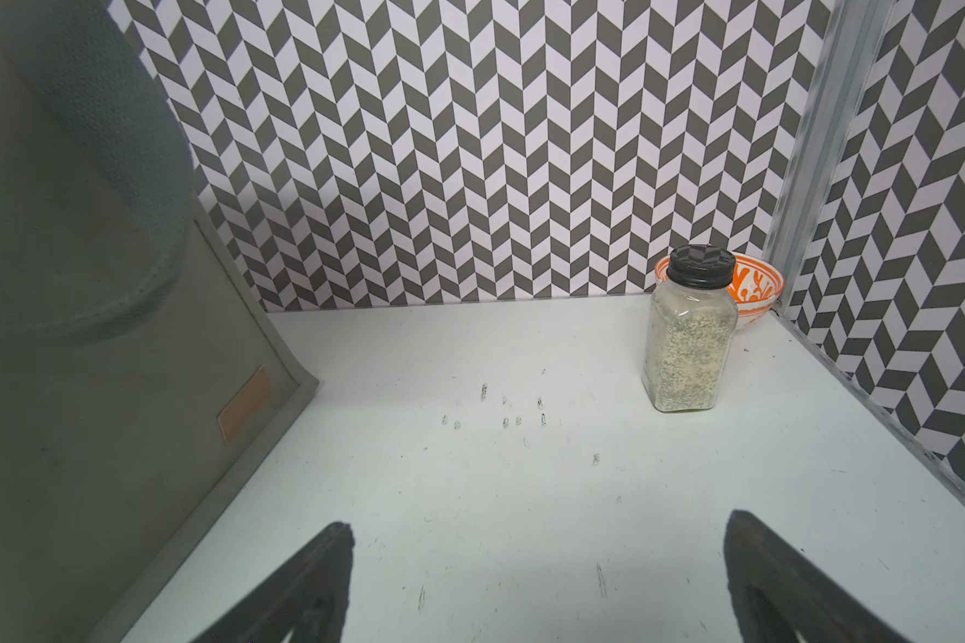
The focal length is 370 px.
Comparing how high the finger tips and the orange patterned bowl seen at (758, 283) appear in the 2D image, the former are lower.
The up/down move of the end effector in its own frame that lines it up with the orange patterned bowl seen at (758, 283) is 45 millimetres down.
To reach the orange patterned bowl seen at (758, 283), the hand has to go right.
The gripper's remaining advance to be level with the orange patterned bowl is 293 millimetres.
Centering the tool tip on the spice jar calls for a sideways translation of 131 millimetres to the right.
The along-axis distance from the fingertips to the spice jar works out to 168 millimetres.
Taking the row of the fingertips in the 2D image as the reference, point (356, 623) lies below it.
